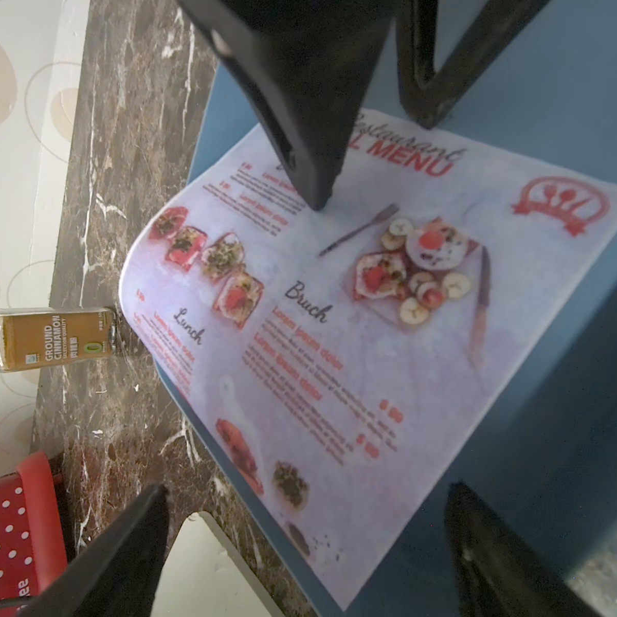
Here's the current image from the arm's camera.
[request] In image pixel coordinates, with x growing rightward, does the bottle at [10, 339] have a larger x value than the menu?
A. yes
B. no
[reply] B
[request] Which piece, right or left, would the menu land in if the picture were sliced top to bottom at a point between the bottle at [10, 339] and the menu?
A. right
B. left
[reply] A
